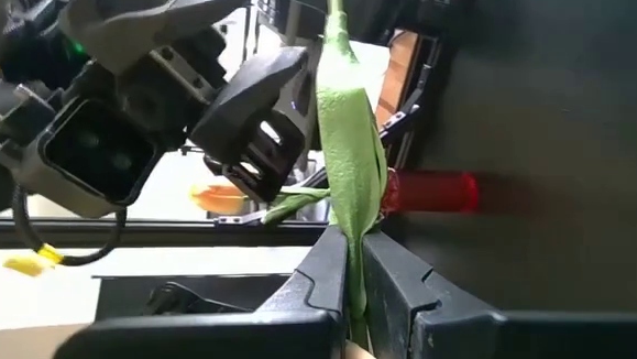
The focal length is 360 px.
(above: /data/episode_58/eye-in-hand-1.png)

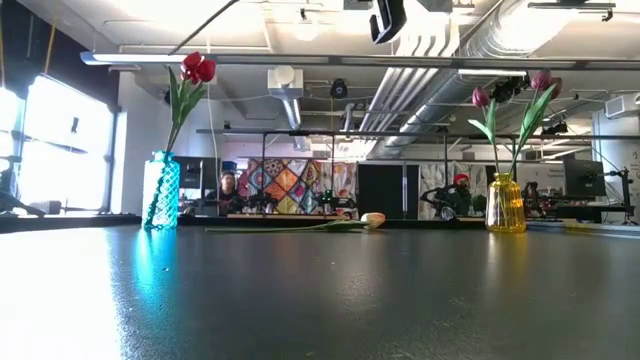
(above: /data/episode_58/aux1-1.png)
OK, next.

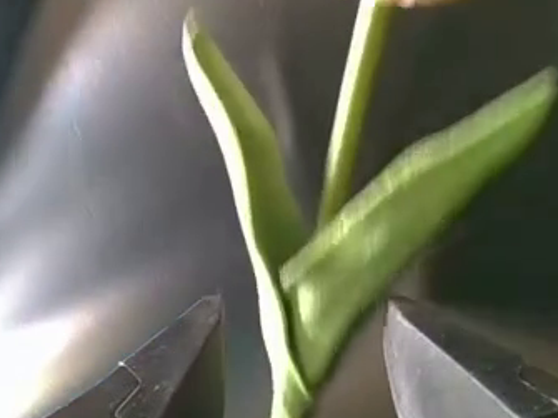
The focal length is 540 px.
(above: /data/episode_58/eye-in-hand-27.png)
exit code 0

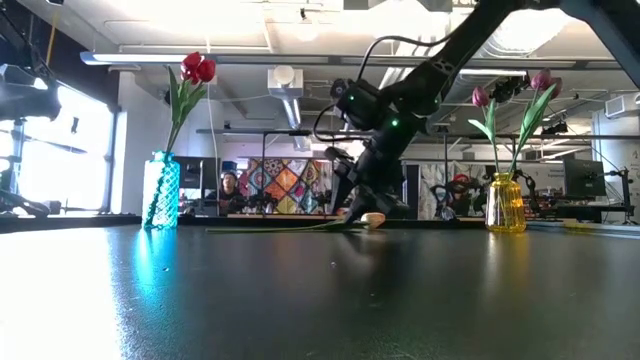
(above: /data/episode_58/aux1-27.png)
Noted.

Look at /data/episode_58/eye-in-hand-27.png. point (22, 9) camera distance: 0.177 meters
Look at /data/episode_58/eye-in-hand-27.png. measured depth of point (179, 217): 0.160 meters
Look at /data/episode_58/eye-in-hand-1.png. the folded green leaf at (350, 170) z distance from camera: 0.105 meters
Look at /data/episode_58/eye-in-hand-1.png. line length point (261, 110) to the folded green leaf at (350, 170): 0.086 meters
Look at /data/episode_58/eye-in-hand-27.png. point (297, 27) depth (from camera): 0.118 meters
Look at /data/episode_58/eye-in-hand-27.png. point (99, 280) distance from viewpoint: 0.198 meters
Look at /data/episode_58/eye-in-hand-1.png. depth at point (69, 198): 0.174 meters
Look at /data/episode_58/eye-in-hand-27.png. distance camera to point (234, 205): 0.144 meters
